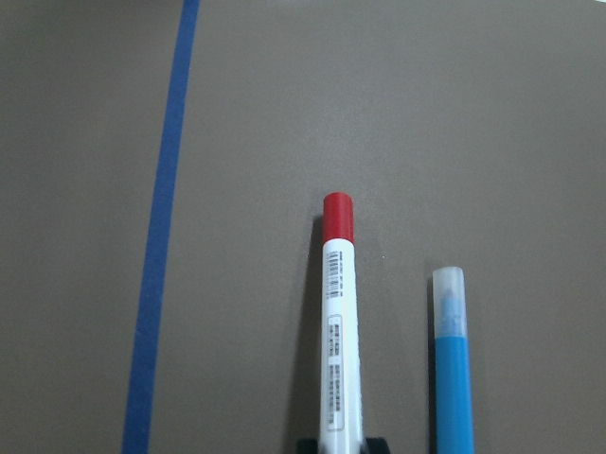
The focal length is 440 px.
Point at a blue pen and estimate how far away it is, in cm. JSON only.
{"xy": [453, 387], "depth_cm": 19.5}
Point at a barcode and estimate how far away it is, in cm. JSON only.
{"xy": [335, 257], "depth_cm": 19.3}
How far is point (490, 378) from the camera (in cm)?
21.1
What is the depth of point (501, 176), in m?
0.271
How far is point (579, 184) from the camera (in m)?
0.280
